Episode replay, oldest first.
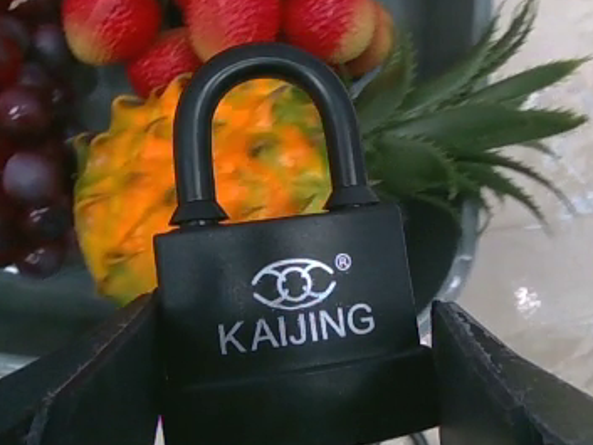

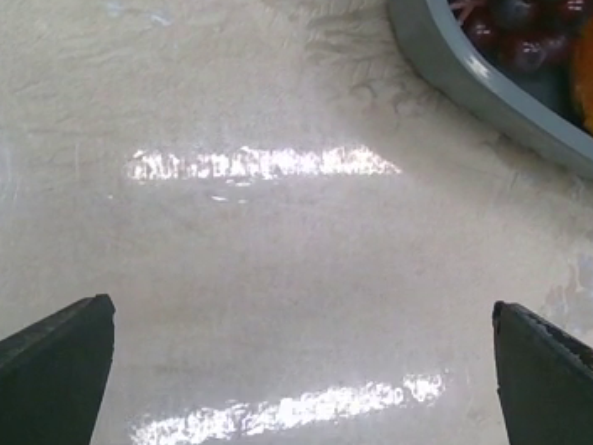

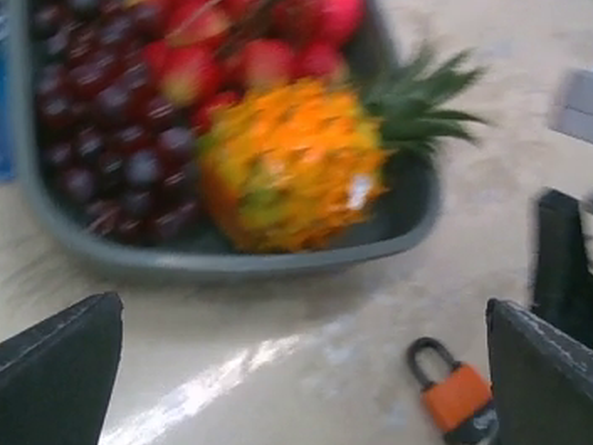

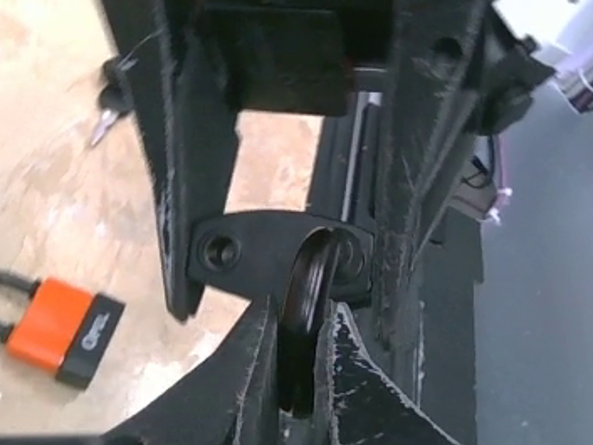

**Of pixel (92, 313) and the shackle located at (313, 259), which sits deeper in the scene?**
Pixel (92, 313)

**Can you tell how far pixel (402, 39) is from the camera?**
0.152 m

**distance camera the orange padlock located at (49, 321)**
0.316 m

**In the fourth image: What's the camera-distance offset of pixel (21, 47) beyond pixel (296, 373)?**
0.293 m

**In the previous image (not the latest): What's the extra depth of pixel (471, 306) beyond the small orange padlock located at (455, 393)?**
0.062 m

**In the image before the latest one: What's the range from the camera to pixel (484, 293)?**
0.470 m

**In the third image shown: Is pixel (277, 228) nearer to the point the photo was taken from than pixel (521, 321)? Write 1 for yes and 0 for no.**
0

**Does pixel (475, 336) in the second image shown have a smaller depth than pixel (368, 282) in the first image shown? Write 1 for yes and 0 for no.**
0

